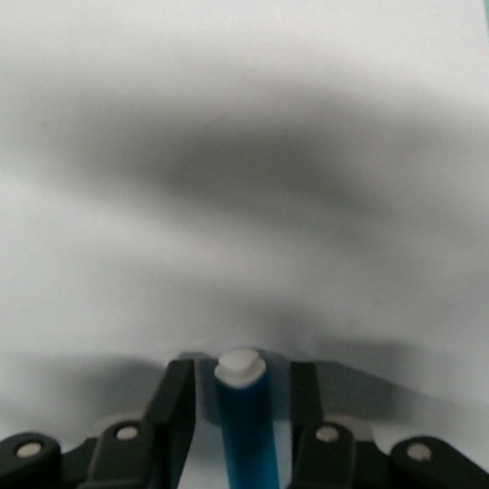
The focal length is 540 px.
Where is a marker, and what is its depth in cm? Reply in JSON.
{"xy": [247, 455], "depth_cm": 16.0}
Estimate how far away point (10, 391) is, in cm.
16.9
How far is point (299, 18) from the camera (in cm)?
14.5
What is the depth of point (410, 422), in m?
0.168
